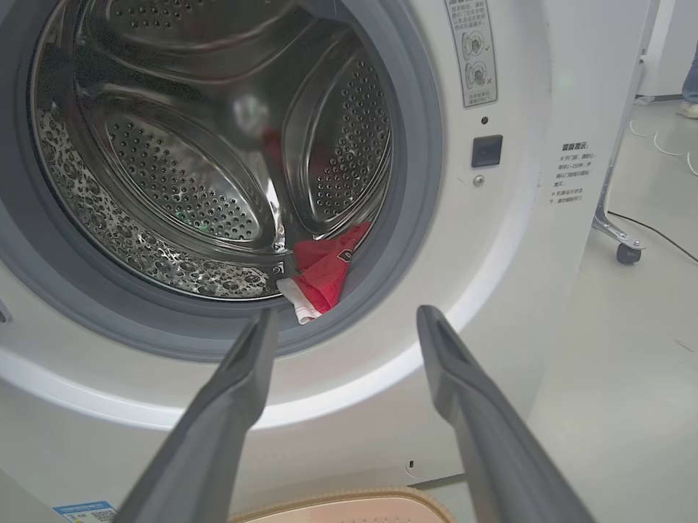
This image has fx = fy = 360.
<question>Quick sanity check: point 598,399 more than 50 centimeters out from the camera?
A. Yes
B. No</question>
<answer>A</answer>
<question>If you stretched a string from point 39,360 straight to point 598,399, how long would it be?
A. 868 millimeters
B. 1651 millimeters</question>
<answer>A</answer>
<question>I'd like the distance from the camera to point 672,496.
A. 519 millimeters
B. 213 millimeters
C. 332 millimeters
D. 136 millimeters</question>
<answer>A</answer>
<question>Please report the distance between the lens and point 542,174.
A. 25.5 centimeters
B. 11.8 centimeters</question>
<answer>A</answer>
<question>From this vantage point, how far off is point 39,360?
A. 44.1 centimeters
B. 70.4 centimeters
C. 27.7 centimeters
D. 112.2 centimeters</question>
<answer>C</answer>
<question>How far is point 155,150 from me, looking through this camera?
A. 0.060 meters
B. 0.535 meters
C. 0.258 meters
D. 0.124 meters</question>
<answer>B</answer>
